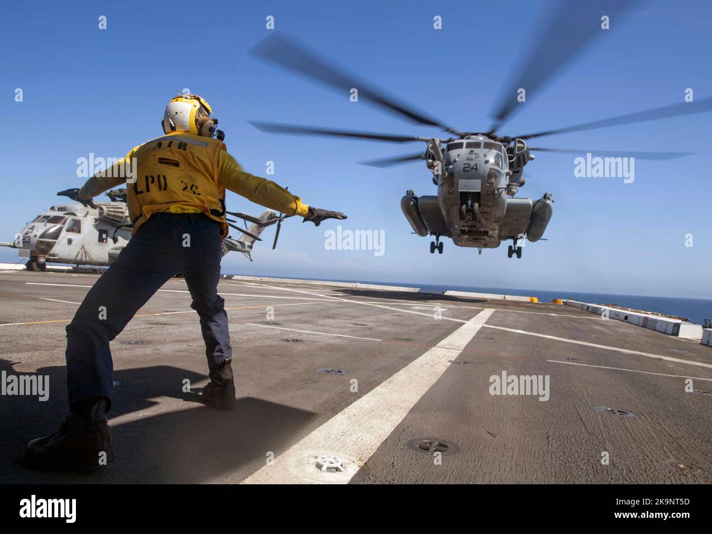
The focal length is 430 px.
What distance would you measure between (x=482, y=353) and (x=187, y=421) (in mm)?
5294

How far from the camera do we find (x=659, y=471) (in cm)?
276

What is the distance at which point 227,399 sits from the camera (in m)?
3.43

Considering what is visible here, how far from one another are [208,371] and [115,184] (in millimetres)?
2155

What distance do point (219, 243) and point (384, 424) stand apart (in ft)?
6.13

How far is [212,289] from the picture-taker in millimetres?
3352

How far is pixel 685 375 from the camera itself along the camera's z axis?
22.1 ft

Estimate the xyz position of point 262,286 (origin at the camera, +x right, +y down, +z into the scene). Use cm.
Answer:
(-536, 114, 2498)

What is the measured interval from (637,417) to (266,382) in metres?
3.52

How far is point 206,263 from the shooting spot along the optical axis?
3190 millimetres

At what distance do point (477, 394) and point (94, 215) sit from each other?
26.8 m

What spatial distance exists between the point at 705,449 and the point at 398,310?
38.8 ft

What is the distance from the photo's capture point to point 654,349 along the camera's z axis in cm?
965

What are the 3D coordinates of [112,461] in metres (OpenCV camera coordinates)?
(-1.33, 1.06, 2.37)

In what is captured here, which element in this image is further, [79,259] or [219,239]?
[79,259]

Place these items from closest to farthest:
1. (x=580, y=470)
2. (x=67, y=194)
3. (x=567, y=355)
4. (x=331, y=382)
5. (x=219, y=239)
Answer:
(x=580, y=470) < (x=219, y=239) < (x=331, y=382) < (x=567, y=355) < (x=67, y=194)

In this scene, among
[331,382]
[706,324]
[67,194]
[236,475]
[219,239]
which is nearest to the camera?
[236,475]

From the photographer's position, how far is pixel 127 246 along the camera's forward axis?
2956mm

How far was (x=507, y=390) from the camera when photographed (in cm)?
476

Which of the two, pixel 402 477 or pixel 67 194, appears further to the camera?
pixel 67 194

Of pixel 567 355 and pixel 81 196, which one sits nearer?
pixel 81 196

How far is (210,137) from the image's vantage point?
3.42m

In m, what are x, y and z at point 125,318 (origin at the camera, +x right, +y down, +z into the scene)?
(-1.48, 0.33, 2.80)
